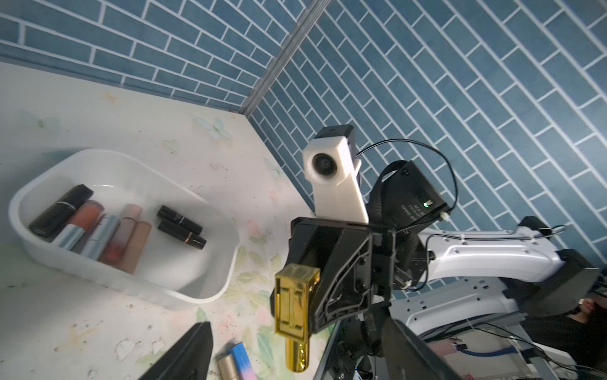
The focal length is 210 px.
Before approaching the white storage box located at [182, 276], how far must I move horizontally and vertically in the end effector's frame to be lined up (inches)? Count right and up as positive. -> -7.2, -6.4
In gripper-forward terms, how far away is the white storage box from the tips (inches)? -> 7.6
